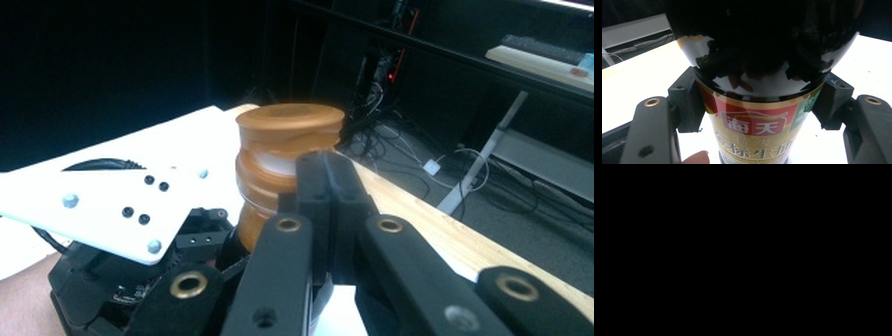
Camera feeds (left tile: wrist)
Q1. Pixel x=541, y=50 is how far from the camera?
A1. Approximately 104.4 cm.

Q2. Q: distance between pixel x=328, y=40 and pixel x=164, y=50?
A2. 70.2 cm or so.

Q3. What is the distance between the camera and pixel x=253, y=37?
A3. Close to 135.5 cm.

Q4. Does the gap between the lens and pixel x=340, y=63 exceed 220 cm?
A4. no

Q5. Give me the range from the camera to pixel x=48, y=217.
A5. I'd say 10.6 cm.

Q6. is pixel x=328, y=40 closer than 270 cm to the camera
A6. yes

